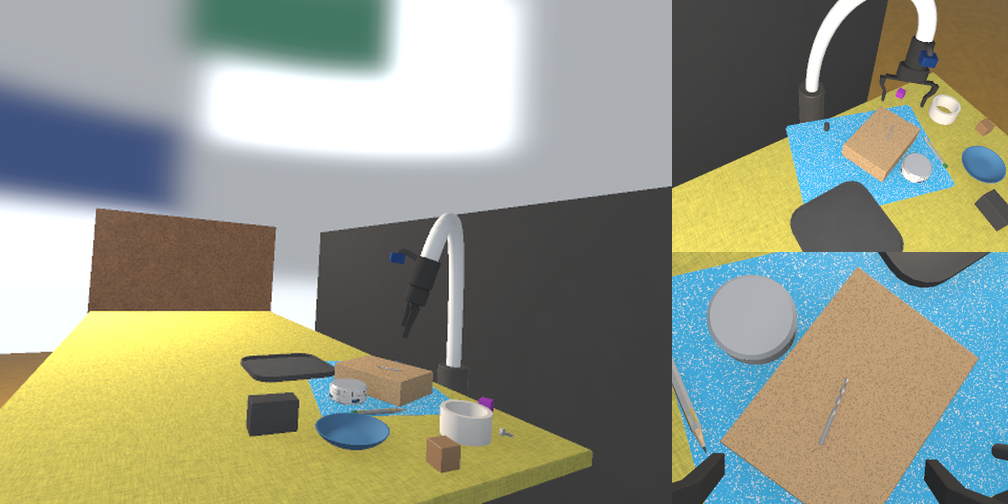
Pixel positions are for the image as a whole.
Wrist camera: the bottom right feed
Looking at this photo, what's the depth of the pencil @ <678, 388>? Maybe 28.9 centimetres.
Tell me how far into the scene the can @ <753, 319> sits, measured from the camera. Maybe 28.2 centimetres.
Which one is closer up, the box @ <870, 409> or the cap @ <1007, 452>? The box.
